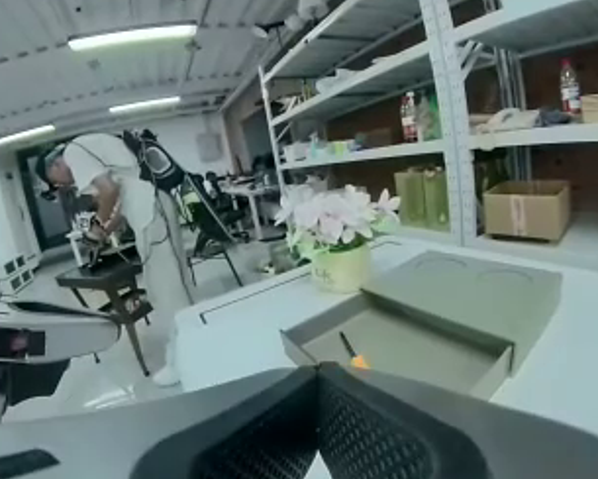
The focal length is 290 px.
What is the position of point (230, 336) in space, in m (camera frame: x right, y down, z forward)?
(-0.112, 0.158, 0.472)

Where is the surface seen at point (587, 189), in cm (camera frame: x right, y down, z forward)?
(141.0, -22.9, 107.9)

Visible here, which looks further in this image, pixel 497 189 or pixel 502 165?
pixel 502 165

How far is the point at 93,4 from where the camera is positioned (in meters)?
2.05

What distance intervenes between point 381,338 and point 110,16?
12.192ft

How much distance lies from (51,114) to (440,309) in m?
6.49

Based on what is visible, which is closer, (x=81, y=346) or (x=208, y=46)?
(x=81, y=346)

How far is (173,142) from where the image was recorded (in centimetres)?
525.7

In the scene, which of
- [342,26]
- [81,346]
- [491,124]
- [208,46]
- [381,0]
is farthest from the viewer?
[208,46]

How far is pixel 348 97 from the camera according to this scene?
1.95 metres

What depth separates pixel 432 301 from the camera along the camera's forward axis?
0.36 metres

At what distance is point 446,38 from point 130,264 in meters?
1.94

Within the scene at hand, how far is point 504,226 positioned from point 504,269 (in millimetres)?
753

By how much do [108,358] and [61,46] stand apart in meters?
3.37

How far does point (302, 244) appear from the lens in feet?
1.66

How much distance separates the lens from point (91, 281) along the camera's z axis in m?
1.49

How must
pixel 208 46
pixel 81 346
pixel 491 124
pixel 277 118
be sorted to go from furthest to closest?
pixel 208 46 → pixel 277 118 → pixel 491 124 → pixel 81 346

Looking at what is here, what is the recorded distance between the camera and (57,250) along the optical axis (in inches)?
199.36

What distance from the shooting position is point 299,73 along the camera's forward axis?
2.58 metres

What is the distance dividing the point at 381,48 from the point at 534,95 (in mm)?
1259

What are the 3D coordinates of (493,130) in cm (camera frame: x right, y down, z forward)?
(71.7, -40.0, 93.1)

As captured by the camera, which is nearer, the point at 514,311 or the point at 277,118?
the point at 514,311

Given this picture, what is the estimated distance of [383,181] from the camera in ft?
8.16
